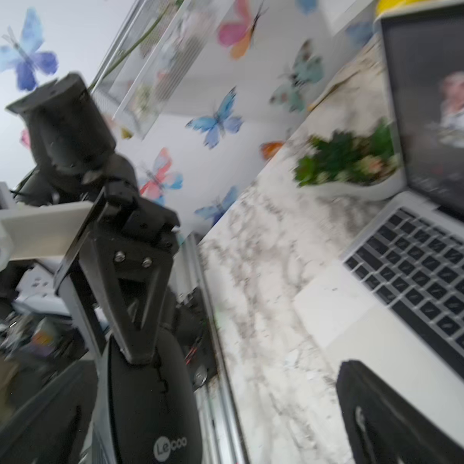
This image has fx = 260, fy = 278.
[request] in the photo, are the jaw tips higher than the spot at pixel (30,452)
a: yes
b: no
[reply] a
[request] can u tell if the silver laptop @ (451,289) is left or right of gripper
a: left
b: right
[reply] b
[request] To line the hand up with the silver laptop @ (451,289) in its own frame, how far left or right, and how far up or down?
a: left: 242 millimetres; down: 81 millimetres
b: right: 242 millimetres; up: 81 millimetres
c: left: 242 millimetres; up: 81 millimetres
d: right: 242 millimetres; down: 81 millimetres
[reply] d
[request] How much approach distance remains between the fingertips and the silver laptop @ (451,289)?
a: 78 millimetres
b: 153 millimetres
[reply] b
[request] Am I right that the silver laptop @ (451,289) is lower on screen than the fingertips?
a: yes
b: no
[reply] b
